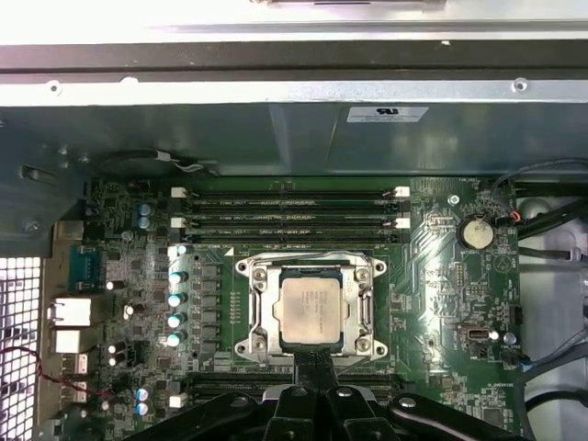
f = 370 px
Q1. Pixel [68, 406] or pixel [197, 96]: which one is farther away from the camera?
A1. pixel [68, 406]

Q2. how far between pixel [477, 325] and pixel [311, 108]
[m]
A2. 0.206

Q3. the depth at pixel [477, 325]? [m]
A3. 0.245

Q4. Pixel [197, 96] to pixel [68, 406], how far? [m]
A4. 0.233

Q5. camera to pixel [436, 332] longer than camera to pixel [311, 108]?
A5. yep

